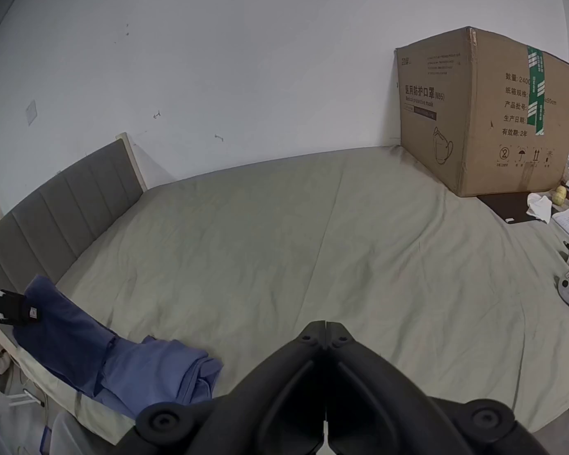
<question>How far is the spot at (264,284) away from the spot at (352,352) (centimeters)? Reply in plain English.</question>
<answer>Taking depth into account, the spot at (264,284) and the spot at (352,352) are 38.0 cm apart.</answer>
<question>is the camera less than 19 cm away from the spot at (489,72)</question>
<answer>No</answer>
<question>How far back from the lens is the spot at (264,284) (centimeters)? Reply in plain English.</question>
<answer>Measured from the camera, the spot at (264,284) is 44.5 cm away.</answer>
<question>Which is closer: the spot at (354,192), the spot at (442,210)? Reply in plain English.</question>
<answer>Of the spot at (354,192) and the spot at (442,210), the shallower in depth is the spot at (442,210).</answer>
